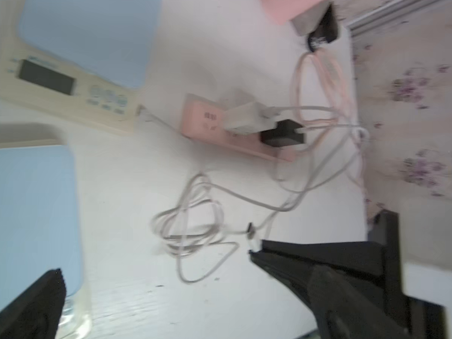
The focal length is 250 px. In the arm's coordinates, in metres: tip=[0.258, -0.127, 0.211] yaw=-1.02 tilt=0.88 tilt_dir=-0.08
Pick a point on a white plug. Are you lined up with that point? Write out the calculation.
White plug: at (246, 119)
Spot straight below the gripper: (81, 231)
Gap right in the picture ≈ 0.177 m
Gap up in the picture ≈ 0.118 m
Picture right, in the arm's axes = (cos(yaw), sin(yaw)) = (cos(-1.02), sin(-1.02)) = (0.523, -0.852)
Picture up, in the arm's axes = (-sin(yaw), cos(yaw)) = (0.852, 0.523)
Move = gap right · picture right + gap up · picture up = 0.177 · (0.523, -0.852) + 0.118 · (0.852, 0.523) = (0.193, -0.089) m
New position = tip + move = (0.258, -0.127) + (0.193, -0.089) = (0.451, -0.216) m
Length of the move = √(0.193² + (-0.089)²) = 0.213 m
Lined up (within 0.02 m)? 0.213 ≥ 0.02, so no
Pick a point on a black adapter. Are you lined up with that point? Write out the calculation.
Black adapter: at (281, 136)
Spot straight below the gripper: (81, 231)
Gap right in the picture ≈ 0.260 m
Gap up in the picture ≈ 0.108 m
Picture right, in the arm's axes = (cos(yaw), sin(yaw)) = (cos(-1.02), sin(-1.02)) = (0.523, -0.852)
Picture up, in the arm's axes = (-sin(yaw), cos(yaw)) = (0.852, 0.523)
Move = gap right · picture right + gap up · picture up = 0.260 · (0.523, -0.852) + 0.108 · (0.852, 0.523) = (0.228, -0.165) m
New position = tip + move = (0.258, -0.127) + (0.228, -0.165) = (0.486, -0.292) m
Length of the move = √(0.228² + (-0.165)²) = 0.281 m
Lined up (within 0.02 m)? 0.281 ≥ 0.02, so no
